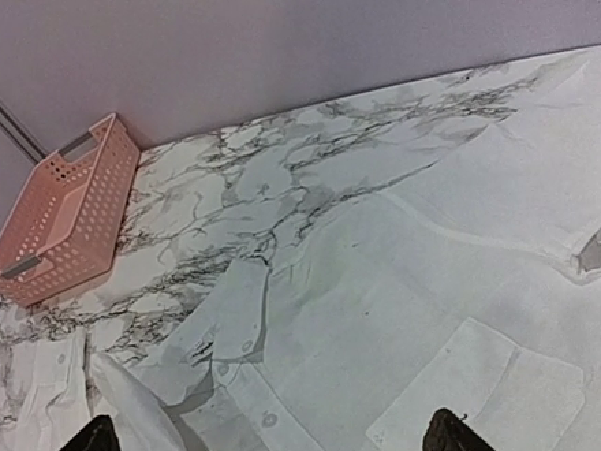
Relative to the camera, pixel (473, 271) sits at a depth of 33.8 centimetres.
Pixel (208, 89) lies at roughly 62.7 centimetres from the camera.
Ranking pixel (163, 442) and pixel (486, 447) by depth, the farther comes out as pixel (163, 442).
